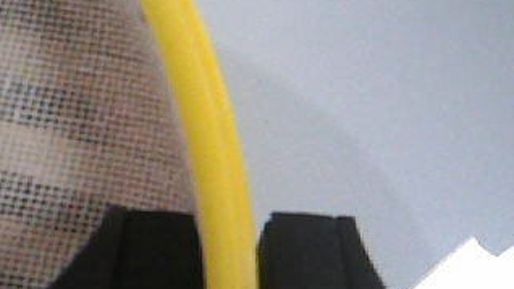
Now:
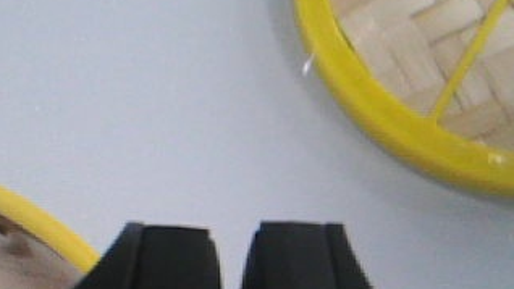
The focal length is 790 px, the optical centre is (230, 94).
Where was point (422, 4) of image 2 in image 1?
out of view
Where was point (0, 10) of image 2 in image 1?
out of view
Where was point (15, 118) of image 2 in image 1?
out of view
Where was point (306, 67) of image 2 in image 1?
out of view
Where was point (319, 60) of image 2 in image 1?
out of view
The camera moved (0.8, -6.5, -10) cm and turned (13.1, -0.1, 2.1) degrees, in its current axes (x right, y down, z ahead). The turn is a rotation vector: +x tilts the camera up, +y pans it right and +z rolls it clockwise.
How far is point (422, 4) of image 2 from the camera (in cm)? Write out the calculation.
Match in image 1: out of view, so can't triangulate
Estimated depth ≈ 37.1 cm
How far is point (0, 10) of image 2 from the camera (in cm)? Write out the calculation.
Match in image 1: out of view, so can't triangulate
Estimated depth ≈ 39.2 cm
